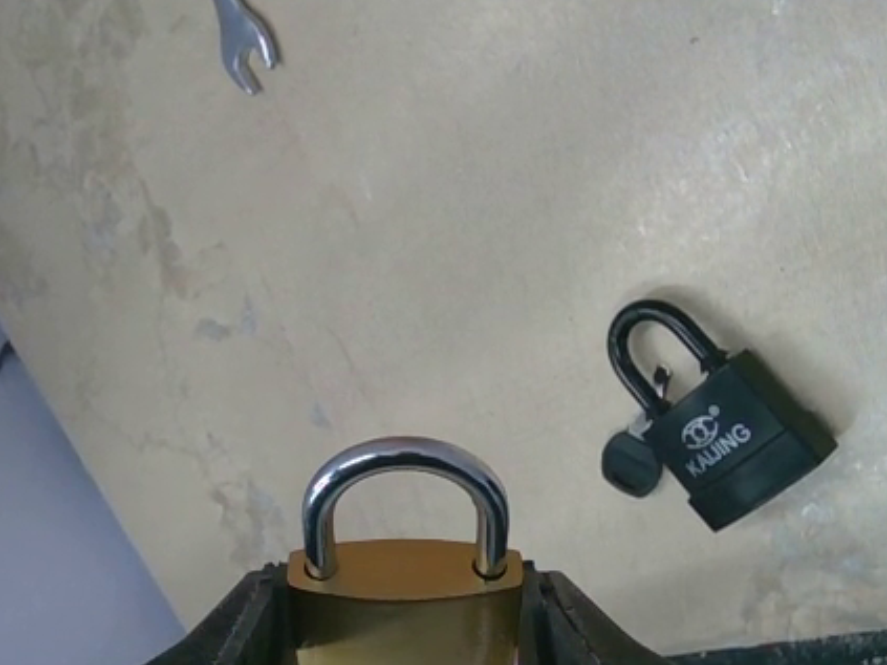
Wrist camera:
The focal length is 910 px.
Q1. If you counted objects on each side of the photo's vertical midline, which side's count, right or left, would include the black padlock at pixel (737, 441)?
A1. right

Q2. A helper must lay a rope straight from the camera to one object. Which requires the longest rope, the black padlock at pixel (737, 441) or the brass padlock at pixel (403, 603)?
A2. the black padlock

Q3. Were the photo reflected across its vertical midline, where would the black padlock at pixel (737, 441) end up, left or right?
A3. left

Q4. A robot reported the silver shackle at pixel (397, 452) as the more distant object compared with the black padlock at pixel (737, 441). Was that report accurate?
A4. no

